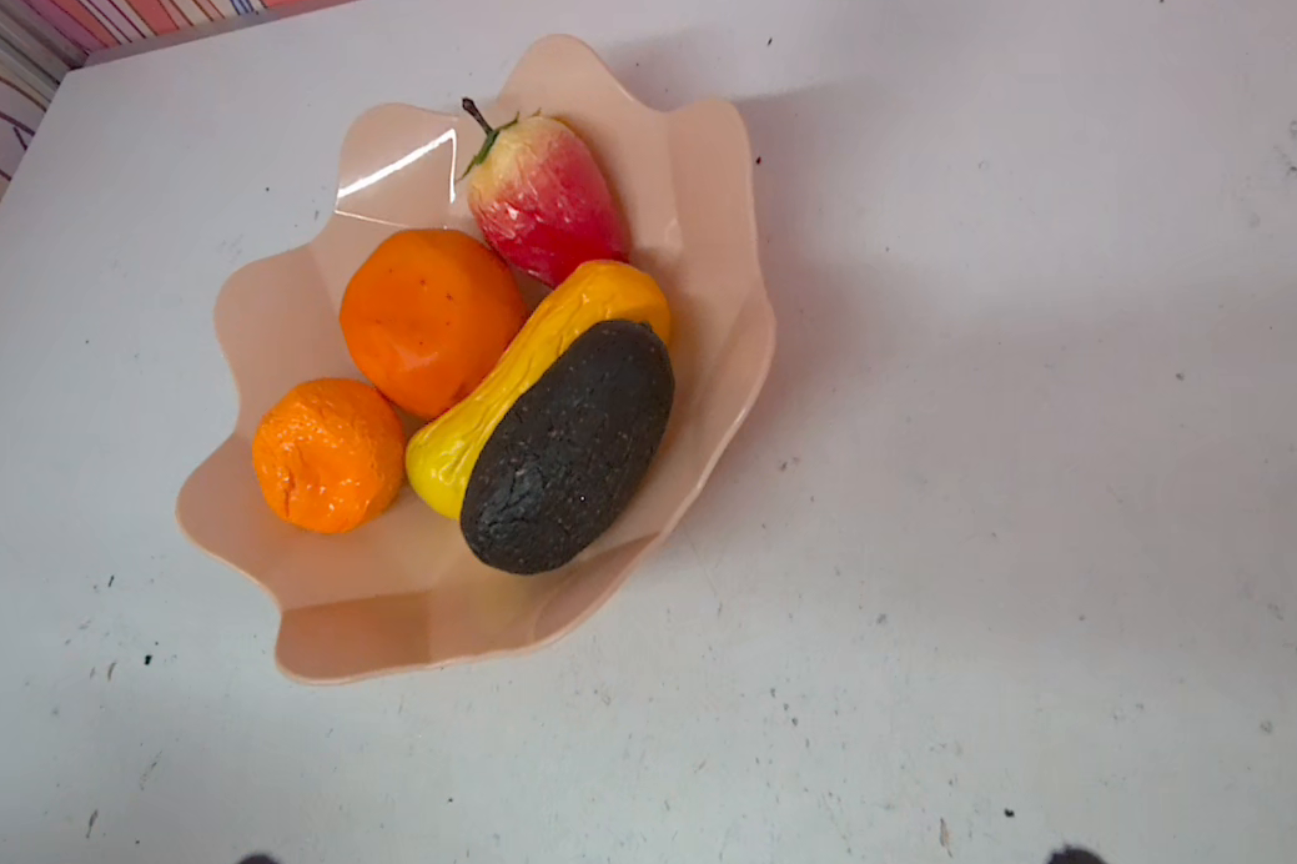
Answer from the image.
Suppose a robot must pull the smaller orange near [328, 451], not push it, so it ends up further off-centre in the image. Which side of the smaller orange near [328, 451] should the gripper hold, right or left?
left
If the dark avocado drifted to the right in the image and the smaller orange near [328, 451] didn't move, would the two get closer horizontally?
no
